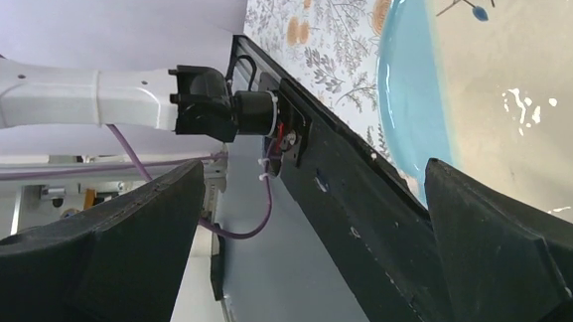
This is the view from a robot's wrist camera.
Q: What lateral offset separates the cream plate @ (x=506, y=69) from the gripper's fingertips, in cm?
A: right: 10.6 cm
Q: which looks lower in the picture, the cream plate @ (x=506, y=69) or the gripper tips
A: the gripper tips
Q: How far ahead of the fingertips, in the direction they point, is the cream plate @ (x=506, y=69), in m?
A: 0.079 m
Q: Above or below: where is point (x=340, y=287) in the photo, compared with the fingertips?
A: below
